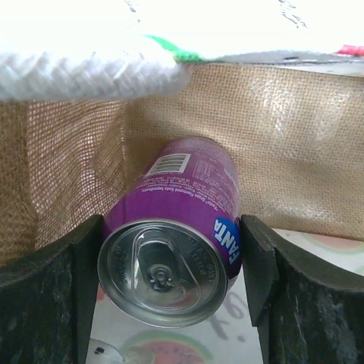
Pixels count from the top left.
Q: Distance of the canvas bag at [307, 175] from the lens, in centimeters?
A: Around 21 cm.
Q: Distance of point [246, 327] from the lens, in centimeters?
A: Around 15 cm.
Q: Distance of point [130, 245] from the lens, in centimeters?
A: Around 12 cm.
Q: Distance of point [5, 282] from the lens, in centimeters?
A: Around 7 cm.
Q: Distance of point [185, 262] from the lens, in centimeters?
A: Around 12 cm.
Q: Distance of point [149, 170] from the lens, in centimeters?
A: Around 16 cm.
